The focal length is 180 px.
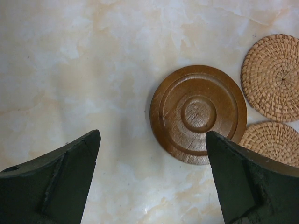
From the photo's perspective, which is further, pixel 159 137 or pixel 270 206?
pixel 159 137

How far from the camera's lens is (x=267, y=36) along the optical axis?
8.62 inches

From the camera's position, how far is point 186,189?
0.202m

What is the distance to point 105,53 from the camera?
0.201 metres

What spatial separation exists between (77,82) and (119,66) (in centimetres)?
4.8

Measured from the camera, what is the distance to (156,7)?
0.210 metres

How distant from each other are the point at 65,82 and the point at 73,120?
0.136ft

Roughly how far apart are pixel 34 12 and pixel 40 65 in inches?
2.27

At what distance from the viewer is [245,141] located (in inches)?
8.19

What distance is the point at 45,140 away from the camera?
18.9 centimetres

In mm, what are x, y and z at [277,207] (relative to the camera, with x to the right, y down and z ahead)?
(45, 34, 65)

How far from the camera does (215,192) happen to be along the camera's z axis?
206 millimetres

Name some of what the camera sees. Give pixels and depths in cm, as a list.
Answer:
- dark wooden coaster (198, 114): 20.3 cm

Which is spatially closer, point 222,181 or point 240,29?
point 222,181

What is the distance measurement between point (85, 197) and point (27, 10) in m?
0.203

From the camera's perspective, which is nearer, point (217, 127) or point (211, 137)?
point (211, 137)

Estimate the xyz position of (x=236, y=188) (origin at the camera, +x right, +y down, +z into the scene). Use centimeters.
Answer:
(4.5, 4.0, 9.5)

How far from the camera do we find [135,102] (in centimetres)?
20.1
